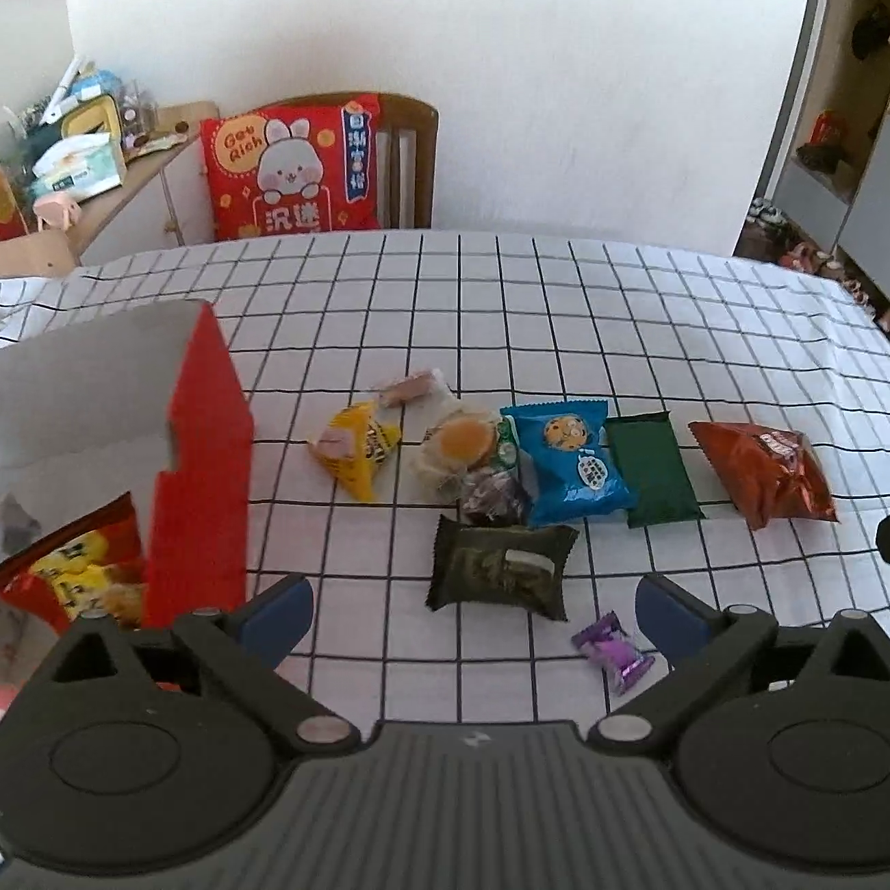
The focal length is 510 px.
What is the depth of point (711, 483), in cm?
31.9
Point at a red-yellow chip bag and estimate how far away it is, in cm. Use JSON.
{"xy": [771, 474], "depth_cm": 27.2}
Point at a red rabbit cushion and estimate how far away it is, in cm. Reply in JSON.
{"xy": [284, 171], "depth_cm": 80.6}
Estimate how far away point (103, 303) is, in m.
0.417
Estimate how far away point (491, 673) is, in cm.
24.1
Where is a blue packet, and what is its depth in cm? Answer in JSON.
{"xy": [581, 483], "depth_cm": 28.0}
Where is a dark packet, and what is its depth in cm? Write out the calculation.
Pixel: (509, 567)
Edge pixels: (434, 563), (562, 573)
Size in pixels = √((562 − 434)² + (573 − 563)²) = 128 px
True size ≈ 6.5 cm
Distance from the camera = focal length × true size ÷ size in pixels = 510 × 6.5 ÷ 128 = 25.9 cm
